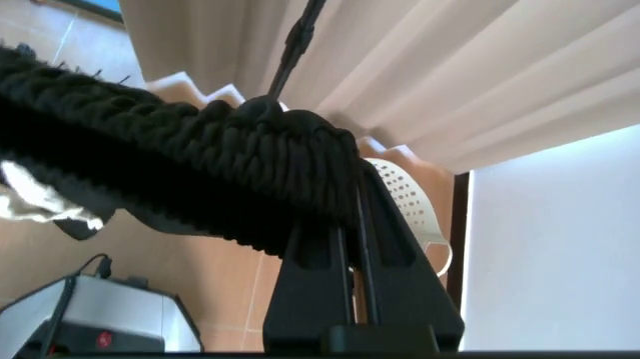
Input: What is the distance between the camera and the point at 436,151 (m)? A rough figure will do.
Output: 1.41 meters
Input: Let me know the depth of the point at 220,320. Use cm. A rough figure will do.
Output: 111 centimeters
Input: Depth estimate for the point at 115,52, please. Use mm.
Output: 1169 millimeters
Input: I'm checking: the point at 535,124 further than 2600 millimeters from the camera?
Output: No
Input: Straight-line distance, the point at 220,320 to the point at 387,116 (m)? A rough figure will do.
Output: 0.91 meters
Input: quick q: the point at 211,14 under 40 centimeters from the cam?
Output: No
